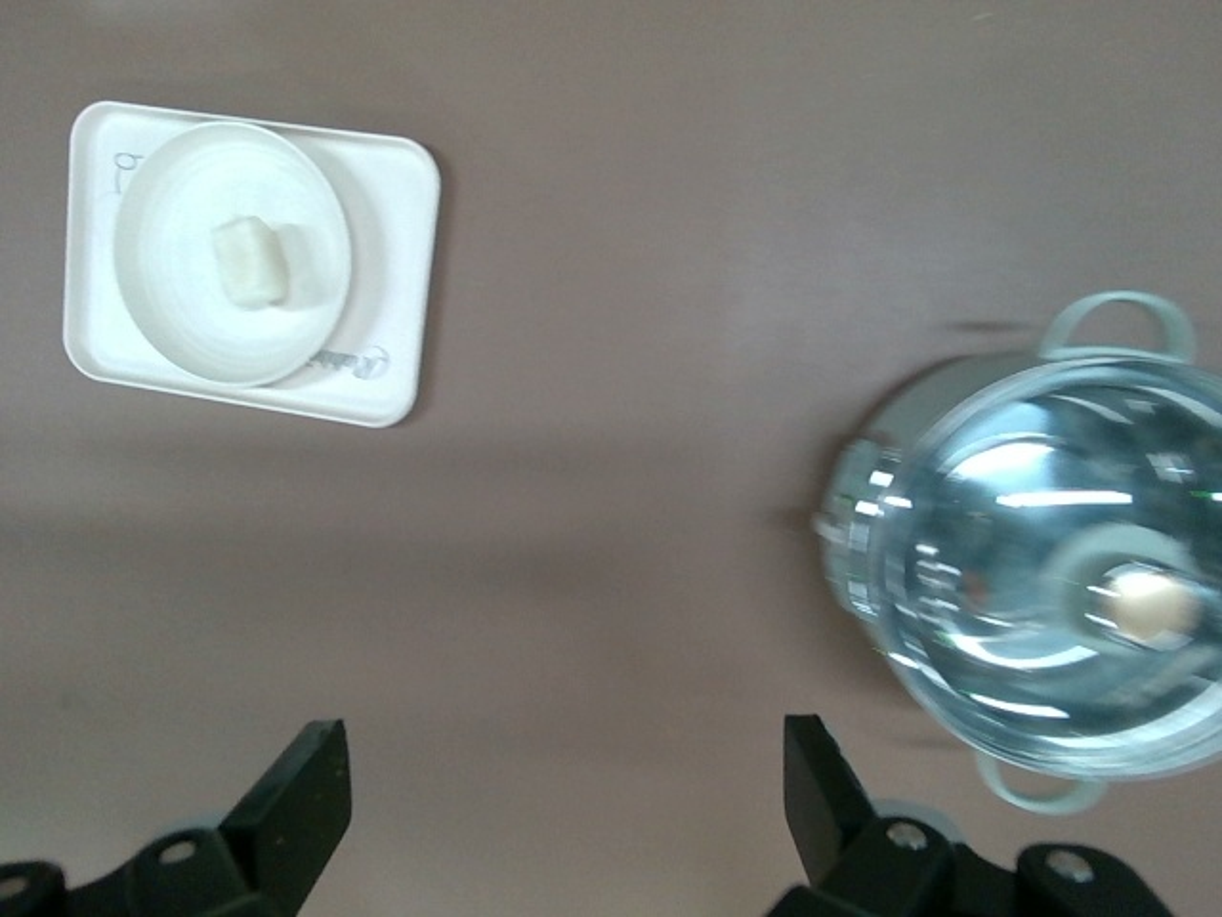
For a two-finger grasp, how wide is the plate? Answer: Somewhere near 18.7 cm.
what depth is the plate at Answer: It's about 57.2 cm away.
